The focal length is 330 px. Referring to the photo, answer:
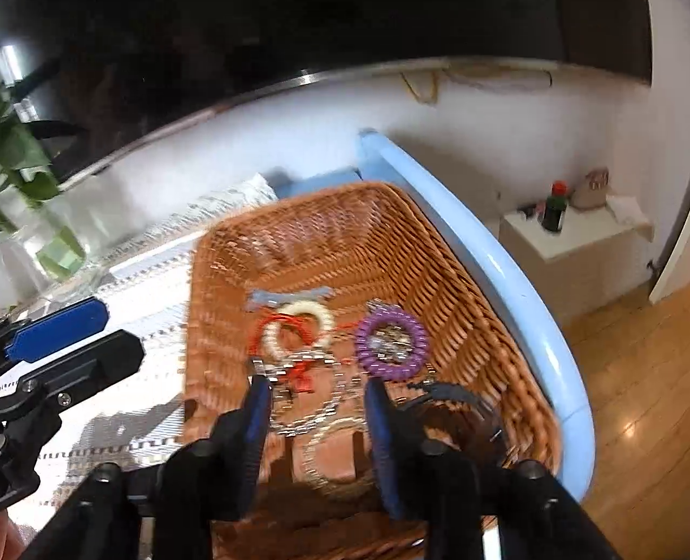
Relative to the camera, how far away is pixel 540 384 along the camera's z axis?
153 mm

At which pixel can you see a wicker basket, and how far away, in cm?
(472, 292), 20.6 cm

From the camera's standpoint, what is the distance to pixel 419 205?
274 millimetres

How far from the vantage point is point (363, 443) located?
187 millimetres

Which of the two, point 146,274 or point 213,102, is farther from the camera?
point 146,274

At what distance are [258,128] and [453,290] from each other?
341 mm

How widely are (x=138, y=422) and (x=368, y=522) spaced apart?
0.219m

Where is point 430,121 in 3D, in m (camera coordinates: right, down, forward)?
(0.132, -0.240, 0.453)

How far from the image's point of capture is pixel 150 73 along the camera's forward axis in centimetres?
23.7

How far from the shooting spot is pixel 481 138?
0.486 metres

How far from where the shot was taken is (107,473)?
0.056 meters

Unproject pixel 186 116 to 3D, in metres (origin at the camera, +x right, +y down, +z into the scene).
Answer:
(-0.155, -0.169, 0.280)

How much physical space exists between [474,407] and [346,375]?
0.097 m

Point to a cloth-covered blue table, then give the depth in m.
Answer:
[526,287], 0.182 m

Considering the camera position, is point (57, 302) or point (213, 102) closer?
point (213, 102)

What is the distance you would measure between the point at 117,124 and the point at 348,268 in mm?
285

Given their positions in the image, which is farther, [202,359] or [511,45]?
[511,45]

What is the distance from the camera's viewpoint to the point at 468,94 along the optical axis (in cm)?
43.0

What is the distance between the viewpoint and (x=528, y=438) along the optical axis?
13.6 cm
